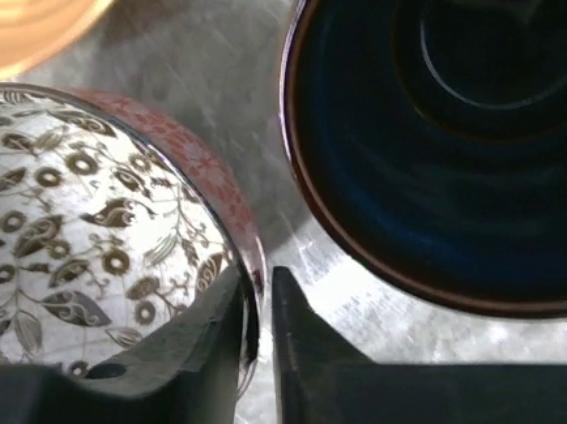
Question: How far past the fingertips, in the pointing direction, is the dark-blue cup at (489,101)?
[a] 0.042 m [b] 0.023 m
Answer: b

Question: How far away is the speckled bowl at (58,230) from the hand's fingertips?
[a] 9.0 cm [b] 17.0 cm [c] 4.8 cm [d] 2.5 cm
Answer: a

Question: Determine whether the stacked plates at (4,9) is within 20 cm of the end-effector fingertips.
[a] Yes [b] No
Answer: a

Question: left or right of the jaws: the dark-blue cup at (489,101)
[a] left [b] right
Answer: b

